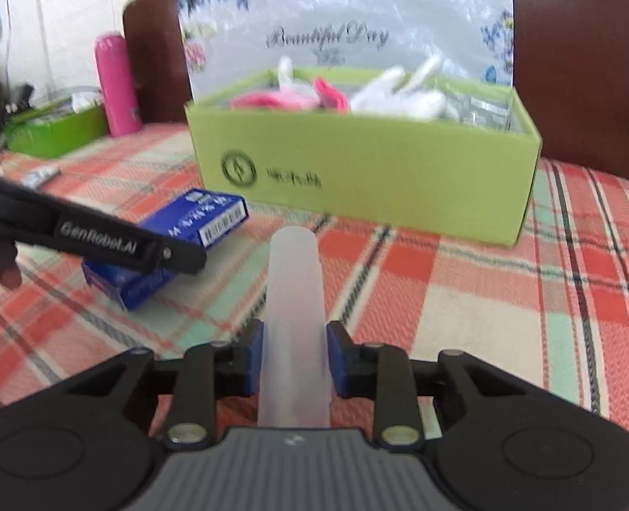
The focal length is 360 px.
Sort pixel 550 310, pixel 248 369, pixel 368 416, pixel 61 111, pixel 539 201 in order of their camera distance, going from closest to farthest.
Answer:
pixel 248 369
pixel 368 416
pixel 550 310
pixel 539 201
pixel 61 111

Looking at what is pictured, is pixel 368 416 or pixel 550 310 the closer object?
pixel 368 416

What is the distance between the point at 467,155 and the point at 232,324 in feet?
0.589

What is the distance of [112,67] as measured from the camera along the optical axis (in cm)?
49.5

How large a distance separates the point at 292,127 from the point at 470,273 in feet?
0.527

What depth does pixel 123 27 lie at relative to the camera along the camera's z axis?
51.7 cm

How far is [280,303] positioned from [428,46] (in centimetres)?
38.2

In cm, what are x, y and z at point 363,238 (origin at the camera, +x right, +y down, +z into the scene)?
(3.6, -1.2, 26.4)

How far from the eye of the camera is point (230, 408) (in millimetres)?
144

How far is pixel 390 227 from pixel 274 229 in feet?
0.294

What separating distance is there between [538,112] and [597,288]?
257mm

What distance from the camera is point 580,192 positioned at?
0.295m

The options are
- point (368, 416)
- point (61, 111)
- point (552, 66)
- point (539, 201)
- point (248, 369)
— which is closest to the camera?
point (248, 369)

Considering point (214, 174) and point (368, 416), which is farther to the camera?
point (214, 174)

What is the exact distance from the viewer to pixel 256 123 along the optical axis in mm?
260

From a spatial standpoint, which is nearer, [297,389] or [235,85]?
[297,389]

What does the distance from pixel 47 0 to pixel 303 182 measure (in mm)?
905

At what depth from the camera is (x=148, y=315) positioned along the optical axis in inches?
8.25

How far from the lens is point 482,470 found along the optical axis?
1.81 inches

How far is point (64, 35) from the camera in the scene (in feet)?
1.939

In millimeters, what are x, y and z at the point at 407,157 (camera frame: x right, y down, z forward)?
(63, -66, 234)

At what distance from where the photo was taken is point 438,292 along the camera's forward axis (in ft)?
0.709

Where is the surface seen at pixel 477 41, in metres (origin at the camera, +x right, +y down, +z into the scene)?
(0.195, -0.245, 0.340)
